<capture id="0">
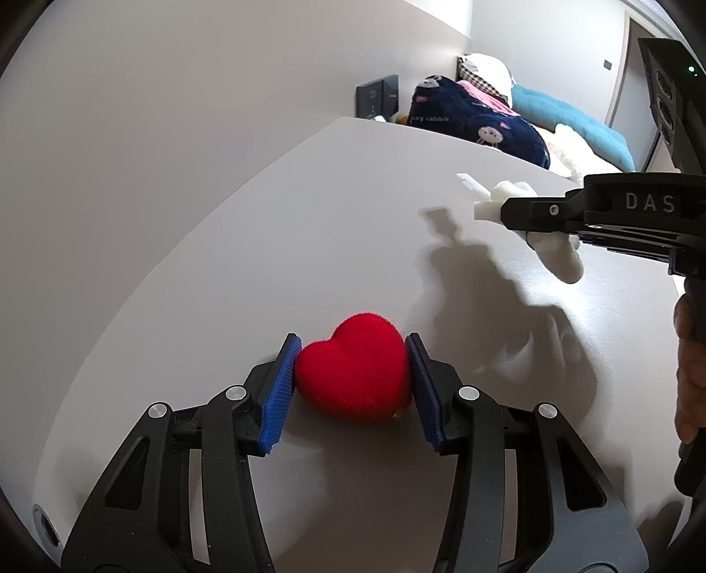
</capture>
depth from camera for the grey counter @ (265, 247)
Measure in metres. 0.175 m
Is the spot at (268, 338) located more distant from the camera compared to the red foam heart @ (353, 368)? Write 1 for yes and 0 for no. 1
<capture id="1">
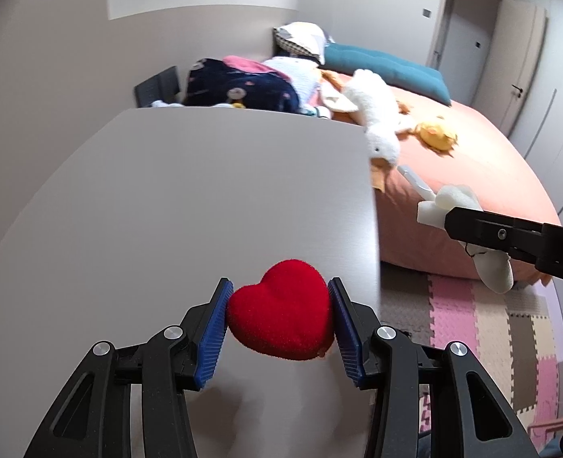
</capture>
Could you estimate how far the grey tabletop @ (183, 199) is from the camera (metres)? 0.251 m
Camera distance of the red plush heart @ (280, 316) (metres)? 0.093 m
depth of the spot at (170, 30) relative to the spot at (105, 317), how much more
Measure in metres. 0.290 m
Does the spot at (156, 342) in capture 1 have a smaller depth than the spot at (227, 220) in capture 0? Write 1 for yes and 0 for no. 1
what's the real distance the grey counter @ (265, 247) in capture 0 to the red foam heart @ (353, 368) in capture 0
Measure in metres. 0.114 m
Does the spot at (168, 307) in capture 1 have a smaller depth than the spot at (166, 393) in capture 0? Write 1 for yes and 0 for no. 0
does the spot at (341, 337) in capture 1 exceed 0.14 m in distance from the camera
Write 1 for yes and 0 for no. 0
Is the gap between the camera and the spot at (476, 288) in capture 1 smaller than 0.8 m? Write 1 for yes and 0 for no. 0
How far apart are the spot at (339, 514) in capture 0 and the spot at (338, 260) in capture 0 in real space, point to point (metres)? 0.139 m
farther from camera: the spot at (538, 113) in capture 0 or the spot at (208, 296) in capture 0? the spot at (538, 113) in capture 0
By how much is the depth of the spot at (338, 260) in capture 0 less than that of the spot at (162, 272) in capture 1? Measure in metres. 0.026 m
